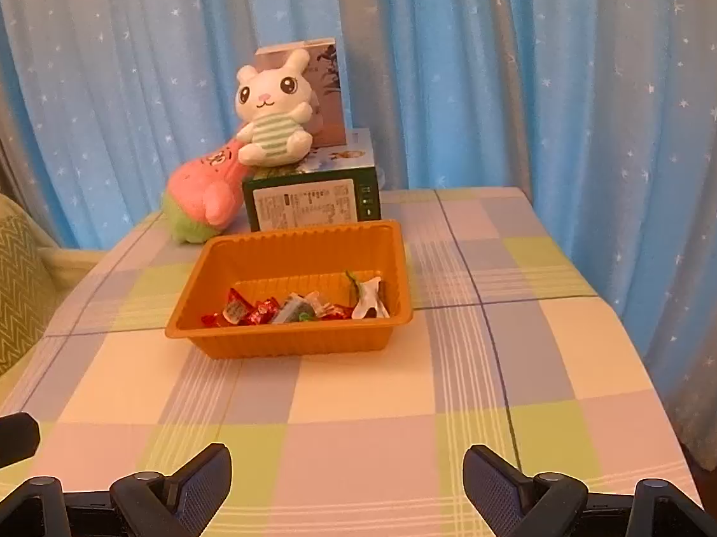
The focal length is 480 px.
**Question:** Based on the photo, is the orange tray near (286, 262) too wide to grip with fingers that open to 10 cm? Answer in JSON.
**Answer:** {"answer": true}

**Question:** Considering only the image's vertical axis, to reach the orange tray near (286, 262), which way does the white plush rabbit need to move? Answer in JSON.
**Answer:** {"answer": "down"}

